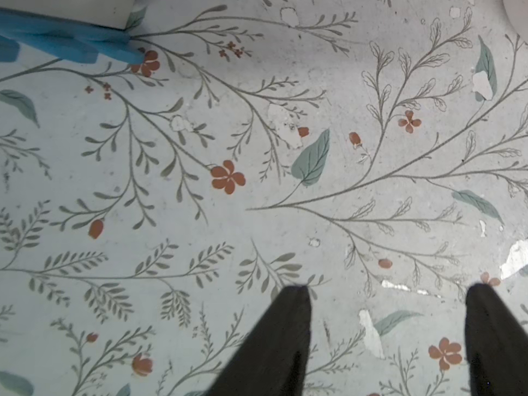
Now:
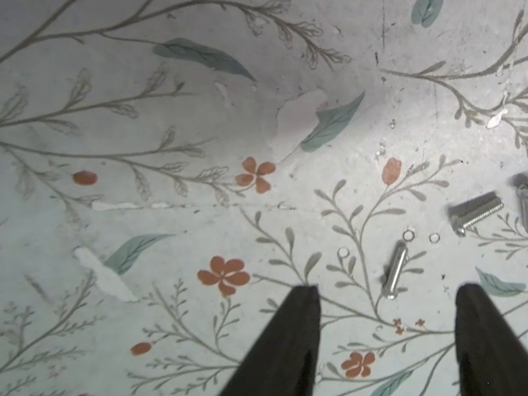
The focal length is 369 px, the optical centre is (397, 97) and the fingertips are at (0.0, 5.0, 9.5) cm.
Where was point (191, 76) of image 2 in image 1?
[467, 213]
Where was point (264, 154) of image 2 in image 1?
[495, 272]
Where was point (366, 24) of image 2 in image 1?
out of view
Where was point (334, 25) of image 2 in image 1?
out of view
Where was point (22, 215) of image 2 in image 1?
[339, 279]
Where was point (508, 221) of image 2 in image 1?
out of view
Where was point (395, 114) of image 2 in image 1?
out of view
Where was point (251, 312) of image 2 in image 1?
[454, 388]
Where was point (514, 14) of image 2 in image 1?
out of view
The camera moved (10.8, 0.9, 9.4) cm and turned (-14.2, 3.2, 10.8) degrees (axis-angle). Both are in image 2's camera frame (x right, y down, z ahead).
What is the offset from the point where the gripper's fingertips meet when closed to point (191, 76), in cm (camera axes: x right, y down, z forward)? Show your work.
Match in image 1: (467, 213)
Lens distortion: small
With the camera's turn undone = (467, 213) rotated by (14.2, -3.2, -10.8) degrees = (455, 106)
Parallax in x = 455 - 191 = 264 px
Pixels from centre = 455 - 397 = 58 px
Depth = (focal length * move right - pixels from centre * move ahead) / parallax = (369 * 10.8 - 58 * 9.4) / 264 = (3985.2 - 545.2) / 264 = 3440 / 264 = 13.0 cm
Right of the camera = (x - centre x) * depth / focal length = (191 - 397) * 13.0 / 369 = -7.3 cm
Down from the camera = (y - centre y) * depth / focal length = (76 - 97) * 13.0 / 369 = -0.7 cm
Offset = (right, down, depth) - fingertips = (-7.3, -0.7, 13.0) - (0.0, 5.0, 9.5) = (-7.3, -5.7, 3.5) cm
Between the fingers? no
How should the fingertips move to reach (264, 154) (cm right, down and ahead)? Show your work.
Match in image 1: (495, 272)
Lens distortion: small
With the camera's turn undone = (495, 272) rotated by (14.2, -3.2, -10.8) degrees = (487, 152)
Parallax in x = 487 - 264 = 223 px
Pixels from centre = 487 - 397 = 90 px
Depth = (focal length * move right - pixels from centre * move ahead) / parallax = (369 * 10.8 - 90 * 9.4) / 223 = (3985.2 - 846) / 223 = 3139.2 / 223 = 14.1 cm
Right of the camera ~ -5.1 cm
Down from the camera ~ 2.0 cm
Offset = (right, down, depth) - fingertips = (-5.1, 2.0, 14.1) - (0.0, 5.0, 9.5) = (-5.1, -3.0, 4.6) cm
Between the fingers? no
